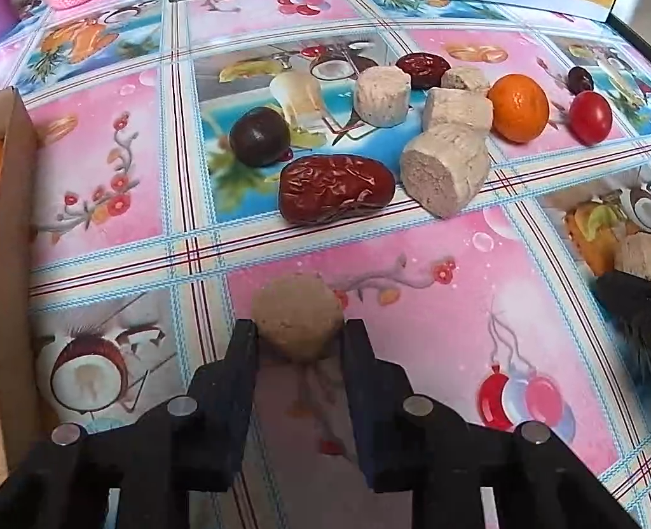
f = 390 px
[request] how far is the red date at (334,188) from pixel (336,135) in real life
Use cm. Reply in plain English.
[reply] It comes to 5.8cm.
[request] how far is the red tomato at (590,117) from the round beige chunk at (298,317) in real life
Use cm. Reply in plain English.
[reply] It comes to 19.9cm.
[request] how far is the dark cherry at (580,78) from pixel (386,261) in real life
Use cm. Reply in plain English.
[reply] It comes to 21.0cm.
[request] how far is the dark round fruit at (259,137) from pixel (313,280) in real life
Use cm. Reply in plain English.
[reply] It comes to 7.1cm.
[request] how far is pixel (233,101) from pixel (256,183) in real life
Use cm. Reply in plain English.
[reply] It comes to 6.1cm.
[request] how far is pixel (318,281) from pixel (20,137) in real life
Use cm. Reply in plain English.
[reply] It comes to 16.9cm.
[request] Estimate depth: the dark cherry at (580,78). Use cm. Reply in plain English.
[reply] Looks like 20.8cm.
